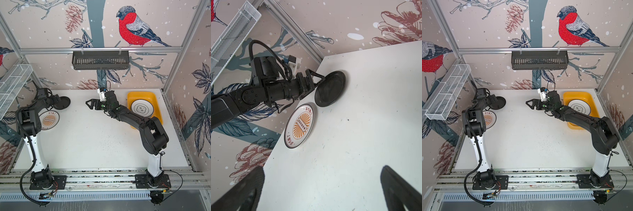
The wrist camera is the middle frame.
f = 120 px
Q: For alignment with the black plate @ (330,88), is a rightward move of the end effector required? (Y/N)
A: Y
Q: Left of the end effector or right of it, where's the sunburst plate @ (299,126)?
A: left
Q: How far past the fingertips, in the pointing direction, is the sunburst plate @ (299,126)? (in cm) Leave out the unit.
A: 34.2
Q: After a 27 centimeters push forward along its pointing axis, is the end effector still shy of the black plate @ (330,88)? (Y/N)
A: Y
